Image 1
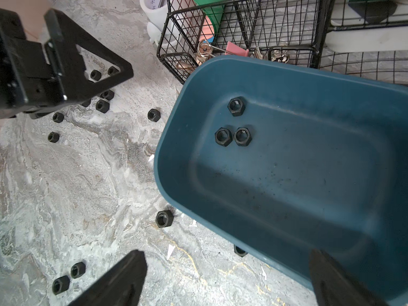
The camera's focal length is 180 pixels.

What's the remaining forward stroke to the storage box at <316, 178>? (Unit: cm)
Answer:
11.4 centimetres
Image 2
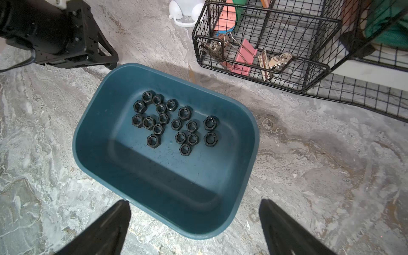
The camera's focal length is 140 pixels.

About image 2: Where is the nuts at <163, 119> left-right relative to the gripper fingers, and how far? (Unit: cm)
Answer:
left by 6.2 centimetres
